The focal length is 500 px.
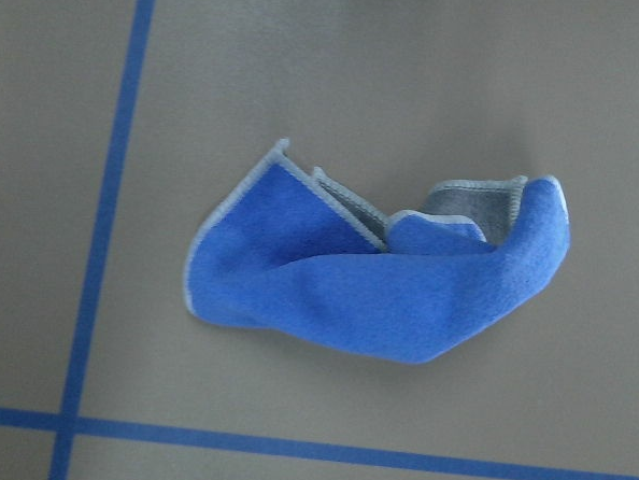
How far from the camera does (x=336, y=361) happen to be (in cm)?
30.3

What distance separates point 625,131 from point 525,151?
0.071 metres

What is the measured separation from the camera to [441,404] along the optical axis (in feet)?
1.023

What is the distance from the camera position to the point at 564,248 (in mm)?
252

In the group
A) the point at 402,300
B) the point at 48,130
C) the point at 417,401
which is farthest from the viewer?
the point at 417,401

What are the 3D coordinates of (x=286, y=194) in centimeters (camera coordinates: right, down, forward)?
(-1.9, -2.7, 29.5)

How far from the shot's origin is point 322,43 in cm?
30.0

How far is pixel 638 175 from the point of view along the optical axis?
0.327m

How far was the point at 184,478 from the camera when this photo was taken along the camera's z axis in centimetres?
29.1

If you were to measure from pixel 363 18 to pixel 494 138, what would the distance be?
0.110 metres

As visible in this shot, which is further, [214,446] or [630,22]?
[630,22]

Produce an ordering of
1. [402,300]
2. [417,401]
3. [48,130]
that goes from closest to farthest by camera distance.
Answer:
[402,300], [48,130], [417,401]

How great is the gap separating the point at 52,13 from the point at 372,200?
0.701 ft

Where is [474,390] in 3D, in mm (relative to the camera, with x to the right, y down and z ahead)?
(98, 95, 315)

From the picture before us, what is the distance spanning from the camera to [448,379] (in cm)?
31.2

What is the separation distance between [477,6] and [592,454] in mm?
297

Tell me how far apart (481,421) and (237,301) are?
175 millimetres

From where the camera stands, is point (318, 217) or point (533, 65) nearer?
point (318, 217)

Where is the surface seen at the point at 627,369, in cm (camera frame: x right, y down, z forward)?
(20.3, 8.5, 32.8)

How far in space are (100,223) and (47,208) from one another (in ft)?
0.098

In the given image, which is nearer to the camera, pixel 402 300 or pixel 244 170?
pixel 402 300

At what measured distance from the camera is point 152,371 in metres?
0.288

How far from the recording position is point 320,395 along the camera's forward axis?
0.301m
